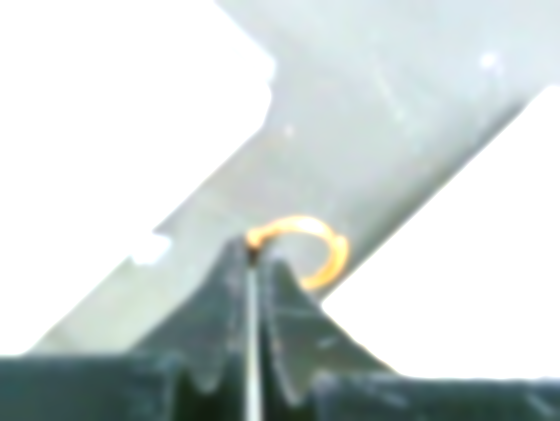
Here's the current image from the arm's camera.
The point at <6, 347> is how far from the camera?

33.5 centimetres.

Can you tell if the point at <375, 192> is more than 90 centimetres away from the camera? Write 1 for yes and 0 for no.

0

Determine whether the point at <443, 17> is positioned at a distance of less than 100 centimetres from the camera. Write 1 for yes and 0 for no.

1

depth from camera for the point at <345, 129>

42.5 centimetres.

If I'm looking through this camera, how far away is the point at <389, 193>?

41.9 centimetres.

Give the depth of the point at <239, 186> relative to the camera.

41.1 centimetres.

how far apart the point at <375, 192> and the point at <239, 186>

9.6 centimetres.

